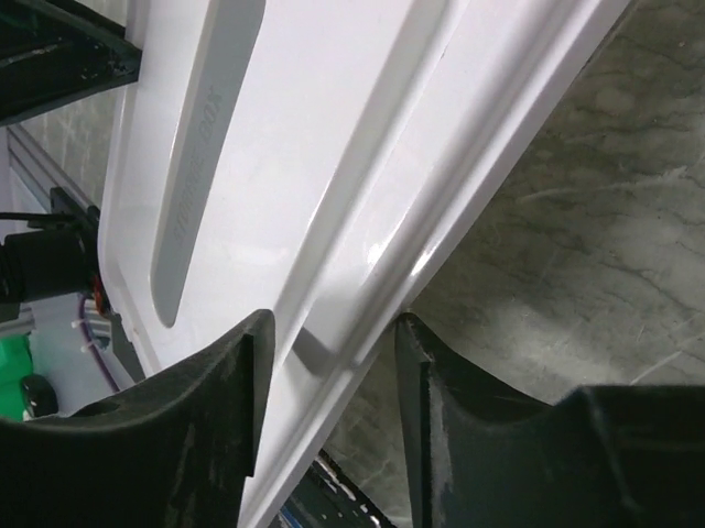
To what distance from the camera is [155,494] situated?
0.060 m

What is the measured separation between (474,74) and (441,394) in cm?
8.1

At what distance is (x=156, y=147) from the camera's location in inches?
9.48

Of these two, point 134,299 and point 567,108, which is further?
point 134,299

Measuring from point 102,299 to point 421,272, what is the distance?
0.390 meters

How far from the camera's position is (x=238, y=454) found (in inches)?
3.92

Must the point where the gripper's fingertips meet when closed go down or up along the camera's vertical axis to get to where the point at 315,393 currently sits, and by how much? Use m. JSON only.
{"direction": "down", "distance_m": 0.025}

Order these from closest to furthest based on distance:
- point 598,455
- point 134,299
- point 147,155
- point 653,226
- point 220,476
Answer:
point 598,455, point 220,476, point 653,226, point 147,155, point 134,299

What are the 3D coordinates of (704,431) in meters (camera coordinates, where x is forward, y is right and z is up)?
(0.032, 0.024, -0.011)

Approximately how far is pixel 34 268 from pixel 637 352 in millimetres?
441

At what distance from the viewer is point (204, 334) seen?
0.755 feet

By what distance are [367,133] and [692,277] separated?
0.101m

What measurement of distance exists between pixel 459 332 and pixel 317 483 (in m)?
0.142

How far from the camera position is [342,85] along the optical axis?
6.28 inches

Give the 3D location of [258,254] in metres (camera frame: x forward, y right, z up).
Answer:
(0.198, -0.039, 0.004)

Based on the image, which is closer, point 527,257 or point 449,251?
point 449,251

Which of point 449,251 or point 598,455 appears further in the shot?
point 449,251

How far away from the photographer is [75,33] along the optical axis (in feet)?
0.692

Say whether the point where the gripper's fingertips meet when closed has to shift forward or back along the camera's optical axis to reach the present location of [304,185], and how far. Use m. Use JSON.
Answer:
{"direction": "forward", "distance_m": 0.027}

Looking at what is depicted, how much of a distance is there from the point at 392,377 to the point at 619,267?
0.108 metres

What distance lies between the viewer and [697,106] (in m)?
0.119

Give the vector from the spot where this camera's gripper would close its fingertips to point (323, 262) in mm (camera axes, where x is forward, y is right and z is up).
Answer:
(16, -4, 19)

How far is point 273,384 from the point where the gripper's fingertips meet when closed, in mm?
46

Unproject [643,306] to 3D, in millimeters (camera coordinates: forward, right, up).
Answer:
(136, 83, -12)

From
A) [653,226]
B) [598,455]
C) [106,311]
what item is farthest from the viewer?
[106,311]

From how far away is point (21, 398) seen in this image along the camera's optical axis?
2.464 ft

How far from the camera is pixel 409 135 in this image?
13.5cm
